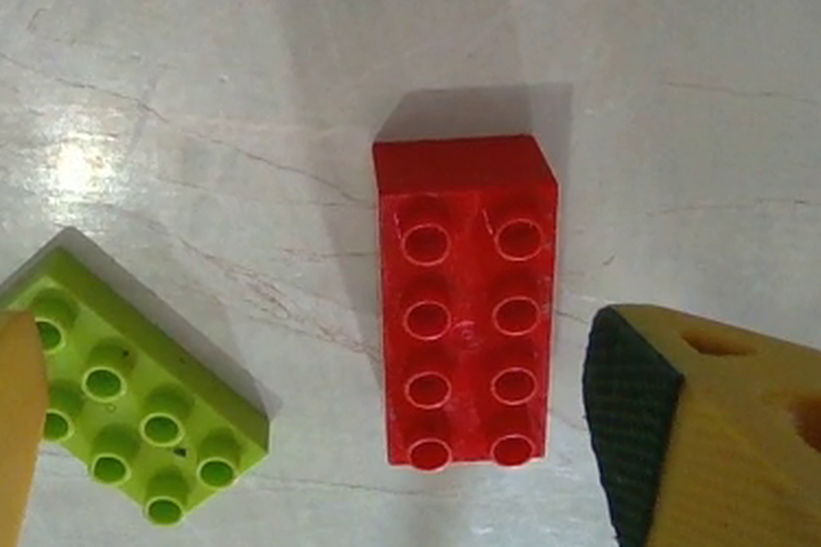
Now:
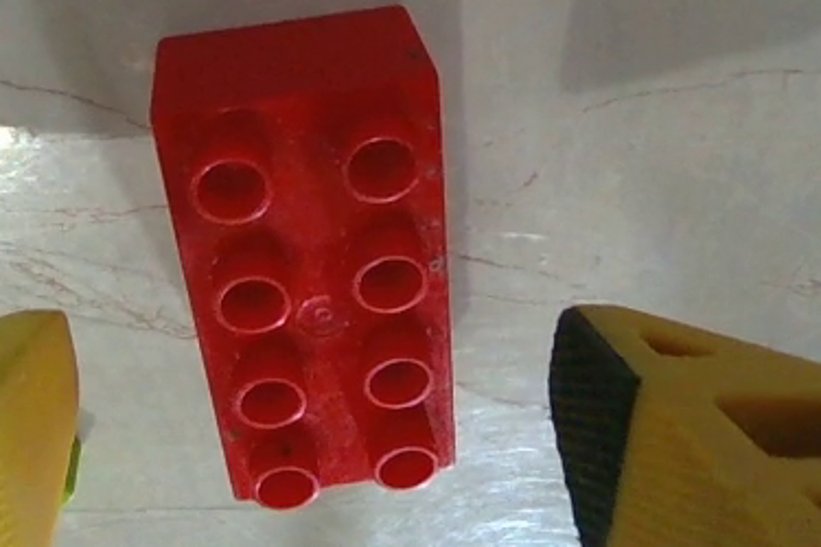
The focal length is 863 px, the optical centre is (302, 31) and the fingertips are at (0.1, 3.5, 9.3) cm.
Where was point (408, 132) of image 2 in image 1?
[537, 217]
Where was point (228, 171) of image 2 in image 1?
[425, 232]
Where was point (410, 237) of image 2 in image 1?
[531, 286]
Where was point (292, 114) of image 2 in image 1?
[464, 199]
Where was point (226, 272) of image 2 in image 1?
[414, 296]
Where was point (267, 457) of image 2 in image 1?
[418, 431]
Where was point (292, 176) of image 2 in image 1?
[461, 239]
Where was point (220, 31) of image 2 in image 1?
[413, 141]
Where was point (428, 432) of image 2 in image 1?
[528, 427]
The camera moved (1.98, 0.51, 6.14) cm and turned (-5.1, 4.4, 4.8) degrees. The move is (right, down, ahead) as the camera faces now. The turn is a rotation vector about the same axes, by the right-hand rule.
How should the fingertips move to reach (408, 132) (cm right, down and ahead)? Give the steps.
Match in image 1: (537, 217)
Lens distortion: small
Corrected for the turn = (537, 217) rotated by (5.1, -4.4, -4.8) degrees = (475, 119)
Parallax in x = 475 - 408 = 67 px
Pixels from centre = 475 - 302 = 173 px
Depth = (focal length × move right - pixels from centre × move ahead) / parallax = (863 × 1.98 - 173 × 6.14) / 67 = (1708.74 - 1062.22) / 67 = 646.52 / 67 = 9.6 cm
Right of the camera = (x - centre x) × depth / focal length = (408 - 302) × 9.6 / 863 = 1.2 cm
Down from the camera = (y - centre y) × depth / focal length = (132 - 31) × 9.6 / 863 = 1.1 cm
Offset = (right, down, depth) - fingertips = (1.2, 1.1, 9.6) - (0.1, 3.5, 9.3) = (1.1, -2.4, 0.3) cm
Between the fingers? no
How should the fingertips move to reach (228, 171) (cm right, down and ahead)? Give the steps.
Match in image 1: (425, 232)
Lens distortion: small
Corrected for the turn = (425, 232) rotated by (5.1, -4.4, -4.8) degrees = (369, 143)
Parallax in x = 369 - 228 = 141 px
Pixels from centre = 369 - 302 = 67 px
Depth = (focal length × move right - pixels from centre × move ahead) / parallax = (863 × 1.98 - 67 × 6.14) / 141 = (1708.74 - 411.38) / 141 = 1297.36 / 141 = 9.2 cm
Right of the camera = (x - centre x) × depth / focal length = (228 - 302) × 9.2 / 863 = -0.8 cm
Down from the camera = (y - centre y) × depth / focal length = (171 - 31) × 9.2 / 863 = 1.5 cm
Offset = (right, down, depth) - fingertips = (-0.8, 1.5, 9.2) - (0.1, 3.5, 9.3) = (-0.9, -2.0, -0.1) cm
Between the fingers? no
